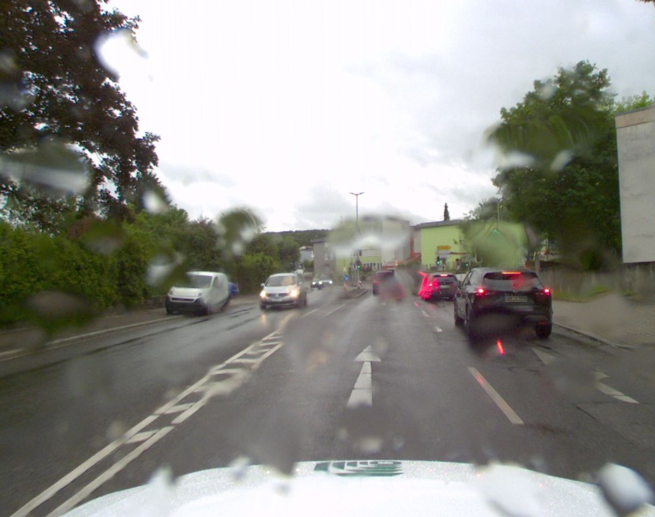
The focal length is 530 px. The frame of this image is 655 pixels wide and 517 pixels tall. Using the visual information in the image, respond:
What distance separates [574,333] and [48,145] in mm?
16639

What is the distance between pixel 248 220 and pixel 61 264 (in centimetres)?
5952

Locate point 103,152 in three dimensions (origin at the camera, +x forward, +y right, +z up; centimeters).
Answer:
(1976, -806, 380)

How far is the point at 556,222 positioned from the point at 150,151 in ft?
92.2

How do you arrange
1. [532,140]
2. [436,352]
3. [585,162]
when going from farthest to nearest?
[532,140], [585,162], [436,352]

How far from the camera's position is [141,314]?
2085 cm

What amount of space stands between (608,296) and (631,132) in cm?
1166

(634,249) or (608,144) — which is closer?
(634,249)

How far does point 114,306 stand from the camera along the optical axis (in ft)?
68.9

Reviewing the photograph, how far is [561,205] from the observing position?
3102 centimetres

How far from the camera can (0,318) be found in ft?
47.7

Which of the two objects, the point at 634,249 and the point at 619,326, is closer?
the point at 619,326

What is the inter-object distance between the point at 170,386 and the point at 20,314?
10.3 m

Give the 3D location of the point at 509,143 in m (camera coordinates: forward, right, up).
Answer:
(35.92, 12.45, 7.78)

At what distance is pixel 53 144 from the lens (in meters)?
18.1

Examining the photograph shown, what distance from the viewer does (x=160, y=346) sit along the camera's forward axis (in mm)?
11502

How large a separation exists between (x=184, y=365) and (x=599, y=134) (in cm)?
2994

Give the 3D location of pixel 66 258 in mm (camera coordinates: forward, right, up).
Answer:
(17251, -8194, 8)

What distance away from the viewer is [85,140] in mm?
17006

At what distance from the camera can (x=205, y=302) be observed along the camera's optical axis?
2127 centimetres

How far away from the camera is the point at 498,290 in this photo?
11.2 metres

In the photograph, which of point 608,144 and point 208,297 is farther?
point 608,144

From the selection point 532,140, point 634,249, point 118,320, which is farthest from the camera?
point 532,140
